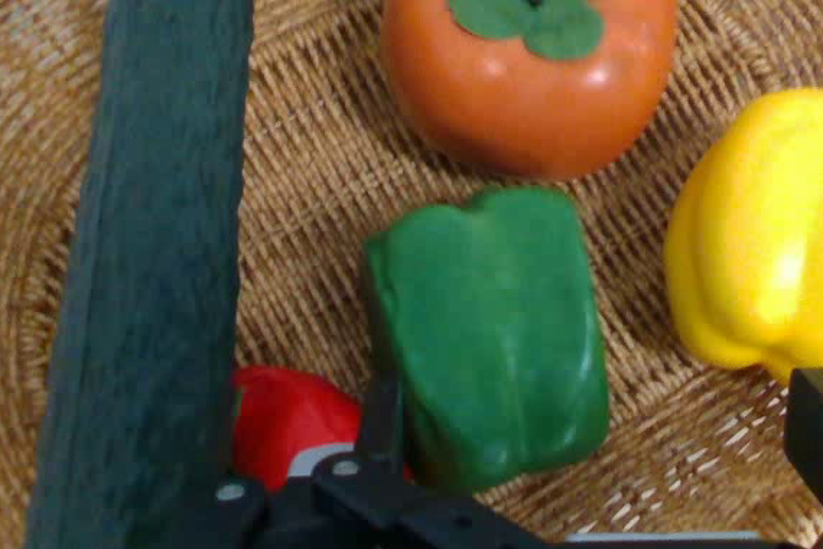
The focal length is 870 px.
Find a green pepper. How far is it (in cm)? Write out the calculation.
Pixel: (488, 333)
Edge pixels: (461, 205), (515, 479)
Size in the image = sqrt((515 - 461)^2 + (479 - 205)^2) = 279 px
Physical size: about 7.6 cm
Distance = focal length * physical size / size in the image = 870 * 7.6 / 279 = 23.7 cm
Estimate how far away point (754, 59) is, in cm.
31.8
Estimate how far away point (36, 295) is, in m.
0.28
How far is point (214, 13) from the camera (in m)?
0.22
